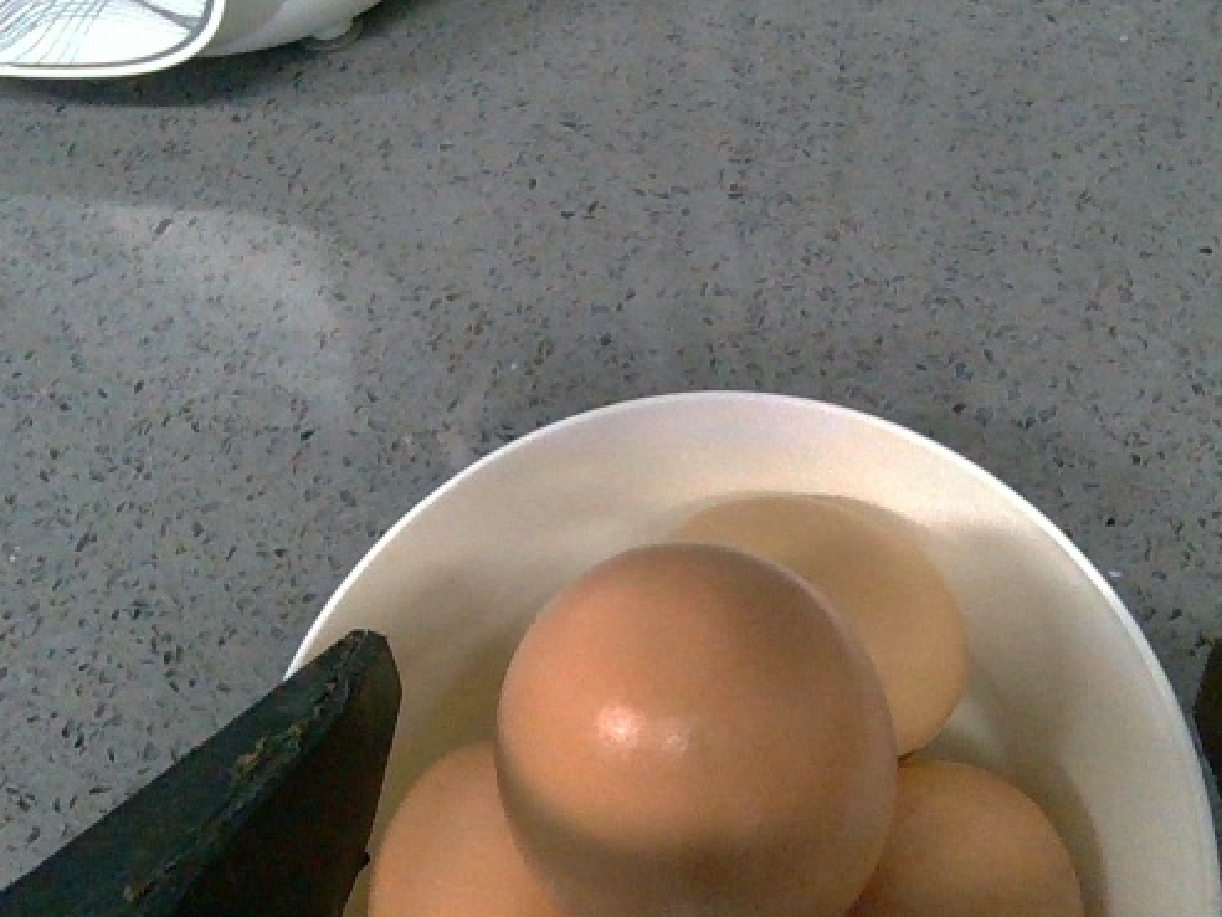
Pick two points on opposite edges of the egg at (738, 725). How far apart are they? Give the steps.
Actual size ~ 3.9 cm
Endpoints: (543, 878), (852, 637)
Apparent size = sqrt((852 - 543)**2 + (878 - 637)**2) = 392 px
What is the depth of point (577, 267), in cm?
23.2
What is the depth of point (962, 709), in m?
0.150
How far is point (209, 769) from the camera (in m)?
0.076
